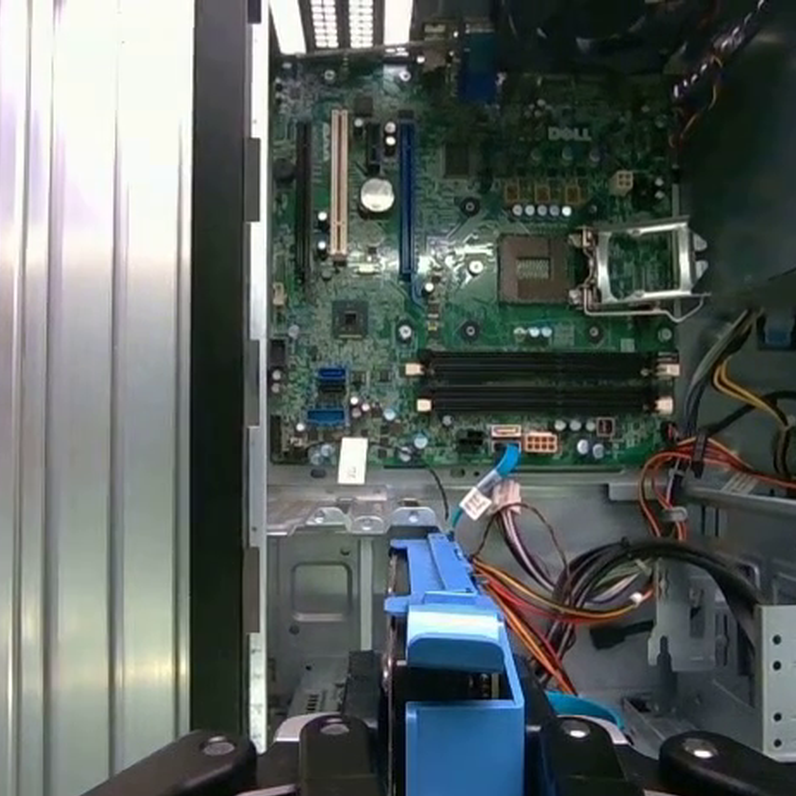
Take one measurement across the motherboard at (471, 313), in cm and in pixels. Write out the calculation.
Physical size ≈ 23.0 cm
Edges: (470, 465), (475, 78)
Apparent size = √((475 - 470)² + (465 - 78)²) = 387 px
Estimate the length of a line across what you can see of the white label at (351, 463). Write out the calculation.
Physical size ≈ 2.4 cm
Edges: (350, 484), (354, 438)
Apparent size = √((354 - 350)² + (484 - 438)²) = 46 px
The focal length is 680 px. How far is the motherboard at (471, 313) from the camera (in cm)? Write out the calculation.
Distance from the camera = focal length · physical size / apparent size = 680 · 23.0 / 387 = 40.4 cm
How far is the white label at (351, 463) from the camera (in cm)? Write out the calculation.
Distance from the camera = focal length · physical size / apparent size = 680 · 2.4 / 46 = 35.5 cm
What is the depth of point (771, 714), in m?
0.261
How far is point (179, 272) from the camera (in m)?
0.419
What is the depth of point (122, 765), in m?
0.412
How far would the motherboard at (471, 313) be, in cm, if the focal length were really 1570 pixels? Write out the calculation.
Distance from the camera = focal length · physical size / apparent size = 1570 · 23.0 / 387 = 93.3 cm
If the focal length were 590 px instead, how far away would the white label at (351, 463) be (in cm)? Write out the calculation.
Distance from the camera = focal length · physical size / apparent size = 590 · 2.4 / 46 = 30.8 cm
